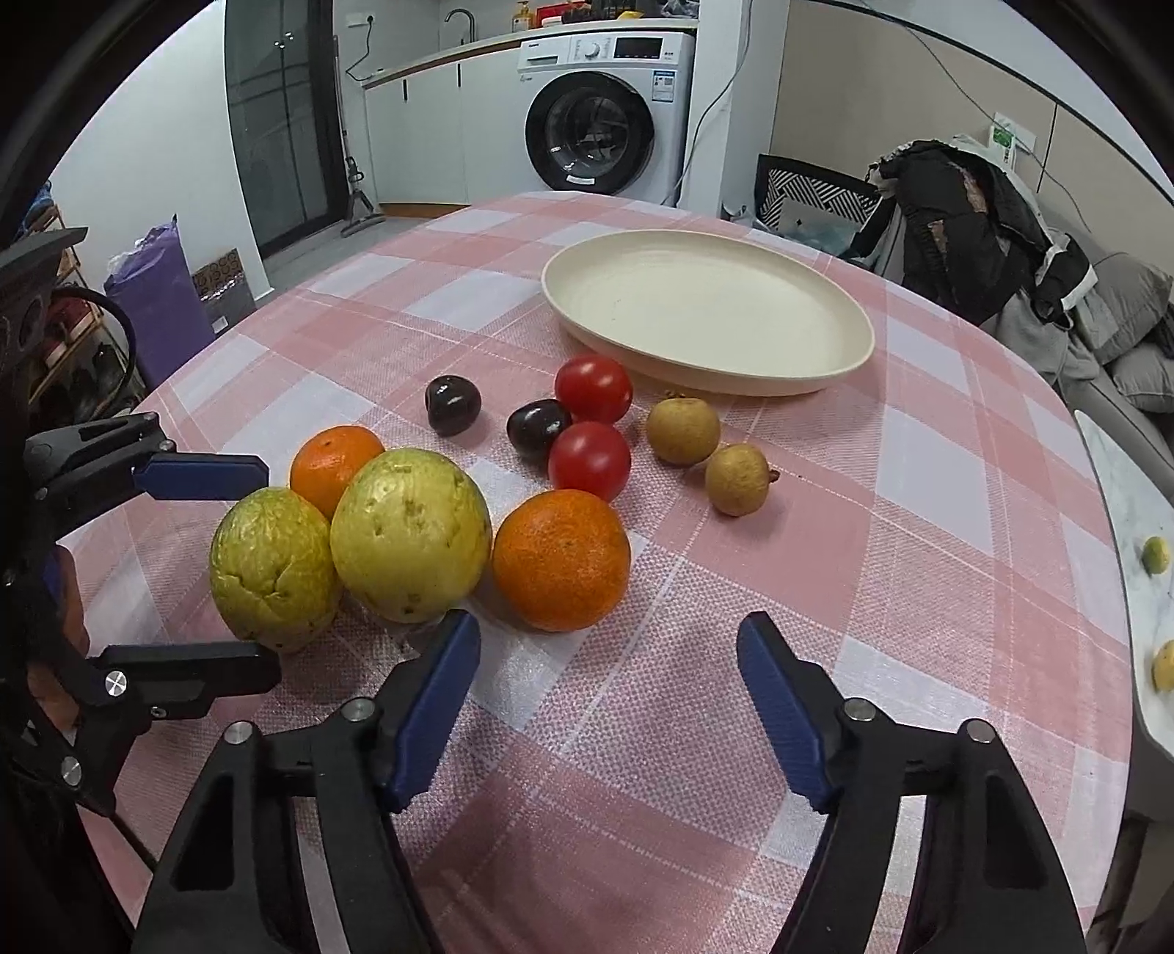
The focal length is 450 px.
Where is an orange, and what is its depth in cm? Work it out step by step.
Location: (560, 551)
Endpoints: (509, 603), (617, 516)
Size in the image = sqrt((617 - 509)^2 + (603 - 516)^2) = 139 px
True size: about 3.6 cm
Distance = focal length * true size / size in the image = 450 * 3.6 / 139 = 11.7 cm
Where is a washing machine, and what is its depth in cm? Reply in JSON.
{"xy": [580, 137], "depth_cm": 114.4}
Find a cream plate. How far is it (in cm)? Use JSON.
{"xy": [695, 310], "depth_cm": 24.5}
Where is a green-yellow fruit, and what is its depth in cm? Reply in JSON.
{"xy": [409, 531], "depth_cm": 10.0}
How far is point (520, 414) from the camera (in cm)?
15.9
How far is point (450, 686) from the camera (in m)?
0.09
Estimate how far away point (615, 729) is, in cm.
11.1
